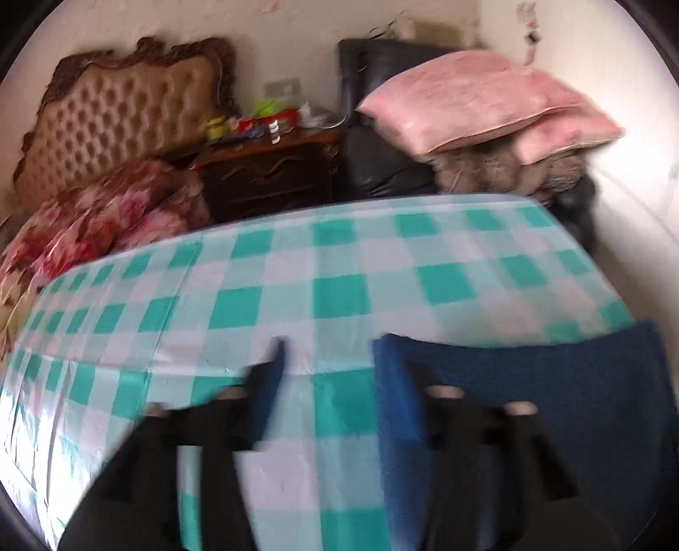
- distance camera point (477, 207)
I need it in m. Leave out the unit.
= 0.357
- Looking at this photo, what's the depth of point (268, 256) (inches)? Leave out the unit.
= 12.4
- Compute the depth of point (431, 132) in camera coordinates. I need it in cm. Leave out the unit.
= 46.7
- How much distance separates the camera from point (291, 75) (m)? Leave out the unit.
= 0.961
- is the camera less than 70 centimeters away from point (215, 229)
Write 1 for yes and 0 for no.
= 1
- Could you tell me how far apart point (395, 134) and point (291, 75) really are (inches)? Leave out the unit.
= 30.8
